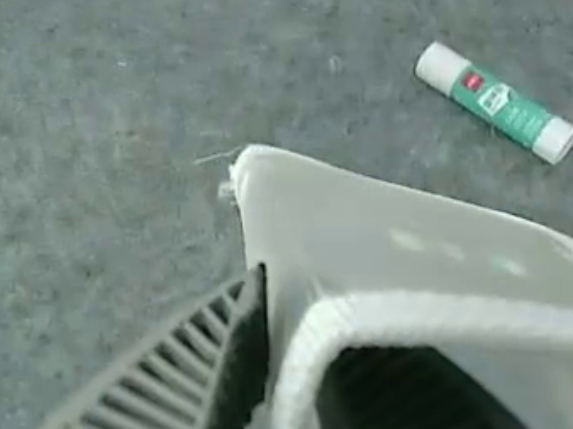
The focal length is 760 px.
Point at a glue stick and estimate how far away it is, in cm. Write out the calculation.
Location: (543, 133)
Opposite edges: (420, 56), (568, 148)
Span in the image = sqrt((568 - 420)**2 + (148 - 56)**2) = 174 px
True span ~ 7.7 cm
Depth = focal length * true span / span in the image = 760 * 7.7 / 174 = 33.6 cm
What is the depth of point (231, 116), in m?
0.347
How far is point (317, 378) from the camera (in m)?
0.102
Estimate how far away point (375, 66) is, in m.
0.361
